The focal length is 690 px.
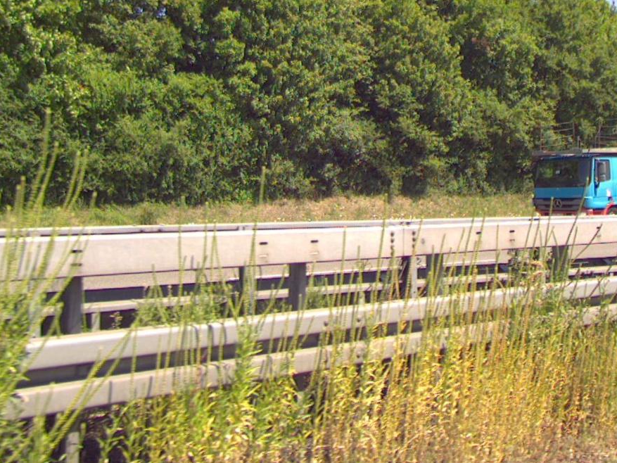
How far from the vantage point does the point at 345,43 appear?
33.3m

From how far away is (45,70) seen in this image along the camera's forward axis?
26.2 metres

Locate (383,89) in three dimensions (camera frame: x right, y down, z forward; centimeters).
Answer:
(356, -652, 3266)

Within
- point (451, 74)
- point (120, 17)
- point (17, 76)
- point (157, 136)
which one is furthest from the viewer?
point (451, 74)

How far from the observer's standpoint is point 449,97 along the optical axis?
113 feet

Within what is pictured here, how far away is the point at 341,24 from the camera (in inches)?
1345

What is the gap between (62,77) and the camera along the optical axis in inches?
964

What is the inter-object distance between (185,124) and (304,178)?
223 inches

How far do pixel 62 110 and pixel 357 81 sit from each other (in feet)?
49.1

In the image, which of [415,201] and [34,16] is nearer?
[34,16]

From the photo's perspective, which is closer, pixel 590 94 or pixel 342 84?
pixel 342 84

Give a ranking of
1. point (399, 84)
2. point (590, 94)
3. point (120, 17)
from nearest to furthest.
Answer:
point (120, 17), point (399, 84), point (590, 94)

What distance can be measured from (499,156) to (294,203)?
1285 centimetres

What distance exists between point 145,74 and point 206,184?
4.86 m

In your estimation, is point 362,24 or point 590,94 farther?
point 590,94

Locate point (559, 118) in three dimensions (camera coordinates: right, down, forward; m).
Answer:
(14.94, -6.46, 40.82)

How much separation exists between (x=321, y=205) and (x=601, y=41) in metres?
21.5

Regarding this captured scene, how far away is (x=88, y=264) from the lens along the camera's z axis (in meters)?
3.27

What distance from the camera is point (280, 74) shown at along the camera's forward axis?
1128 inches

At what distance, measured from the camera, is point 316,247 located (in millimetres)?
4014

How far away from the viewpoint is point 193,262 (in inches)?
131

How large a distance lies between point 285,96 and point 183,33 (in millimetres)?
4898

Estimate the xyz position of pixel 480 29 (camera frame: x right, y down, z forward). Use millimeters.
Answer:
(9089, -10213, 35794)
